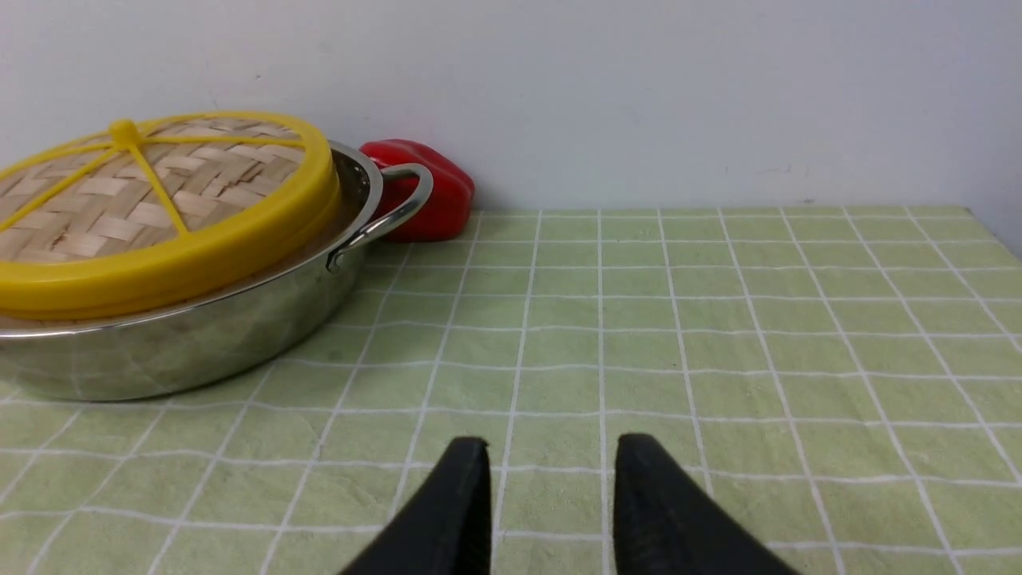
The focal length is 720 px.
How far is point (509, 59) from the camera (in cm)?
53.3
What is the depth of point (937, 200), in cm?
57.7
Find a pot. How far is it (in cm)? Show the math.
Location: (160, 352)
Opposite edges: (31, 392), (431, 184)
Apparent size = √((431 − 31)² + (392 − 184)²) = 451 px
Real size ≈ 24.9 cm
Distance = focal length × real size / apparent size = 720 × 24.9 / 451 = 39.8 cm
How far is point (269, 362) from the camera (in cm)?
43.6
